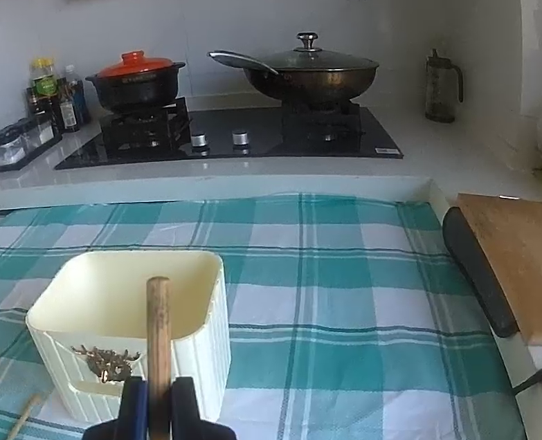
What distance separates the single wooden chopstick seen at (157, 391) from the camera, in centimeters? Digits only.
10.7

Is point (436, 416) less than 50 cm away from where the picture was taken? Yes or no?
Yes

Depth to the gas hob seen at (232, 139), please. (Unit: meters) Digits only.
0.935

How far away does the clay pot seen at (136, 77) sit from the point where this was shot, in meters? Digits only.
0.912

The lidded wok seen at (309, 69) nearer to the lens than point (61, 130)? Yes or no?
Yes

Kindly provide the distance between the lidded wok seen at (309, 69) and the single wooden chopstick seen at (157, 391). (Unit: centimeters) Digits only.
81.4

